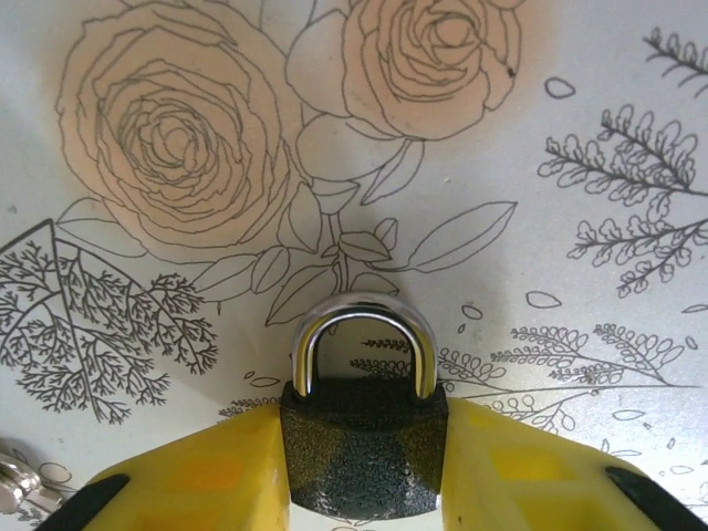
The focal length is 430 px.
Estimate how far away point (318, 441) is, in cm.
8.2
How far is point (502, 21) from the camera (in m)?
0.06
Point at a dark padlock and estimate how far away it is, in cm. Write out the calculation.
Pixel: (365, 437)
Endpoints: (281, 405), (446, 405)
Apparent size = 446 - 281 = 165 px
Physical size ≈ 3.2 cm
Distance = focal length · physical size / apparent size = 430 · 3.2 / 165 = 8.3 cm
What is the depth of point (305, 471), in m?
0.09
